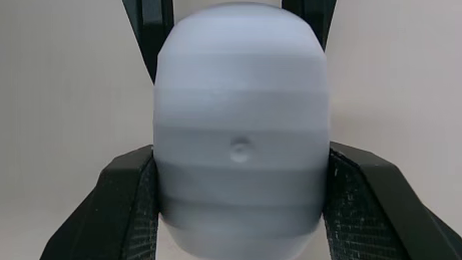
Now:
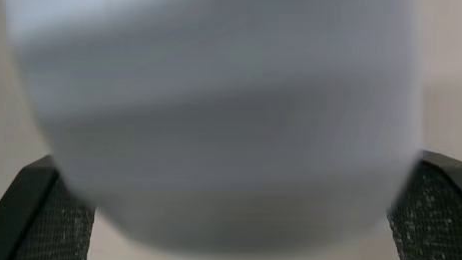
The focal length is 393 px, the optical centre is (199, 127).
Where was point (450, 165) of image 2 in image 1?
on the gripper
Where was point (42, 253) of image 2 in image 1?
on the gripper
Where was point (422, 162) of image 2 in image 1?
on the gripper
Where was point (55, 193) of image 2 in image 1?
on the gripper
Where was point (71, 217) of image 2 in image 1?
on the gripper
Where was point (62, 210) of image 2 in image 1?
on the gripper
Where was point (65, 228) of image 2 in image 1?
on the gripper
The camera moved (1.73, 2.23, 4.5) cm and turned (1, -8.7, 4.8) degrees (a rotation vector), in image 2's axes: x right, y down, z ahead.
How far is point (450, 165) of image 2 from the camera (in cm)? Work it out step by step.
Same point in image 1: it moves with the camera, so can't triangulate
Depth ~ 7.3 cm
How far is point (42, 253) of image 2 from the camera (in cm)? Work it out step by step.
Same point in image 1: it moves with the camera, so can't triangulate
Depth ~ 6.5 cm
